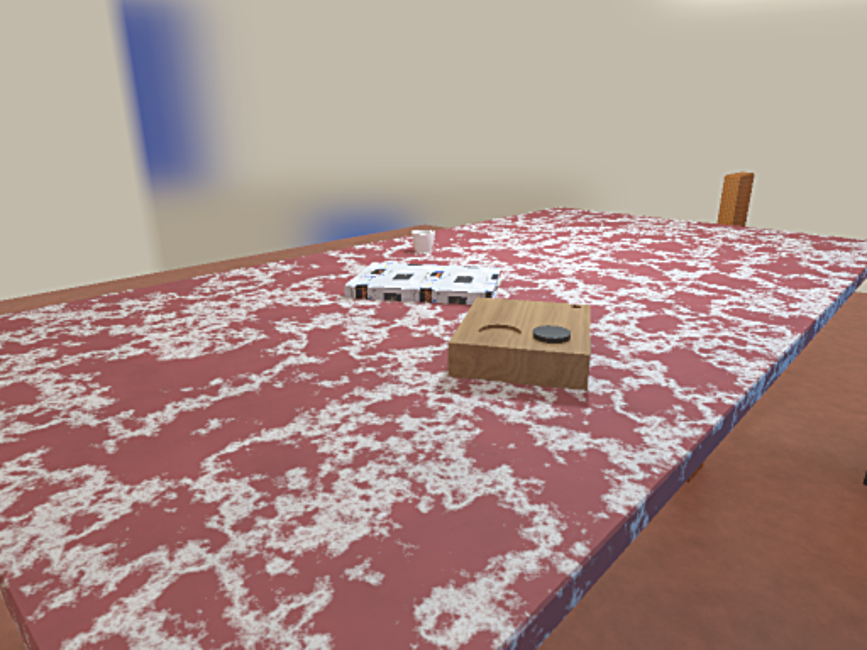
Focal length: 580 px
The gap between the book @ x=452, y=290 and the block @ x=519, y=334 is 85 millimetres.
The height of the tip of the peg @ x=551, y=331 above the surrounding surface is 6 millimetres.
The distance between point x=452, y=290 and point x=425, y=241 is 337 millimetres.
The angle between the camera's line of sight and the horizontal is 19°.
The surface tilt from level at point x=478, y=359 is 90°.
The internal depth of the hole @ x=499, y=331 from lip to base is 4 millimetres.
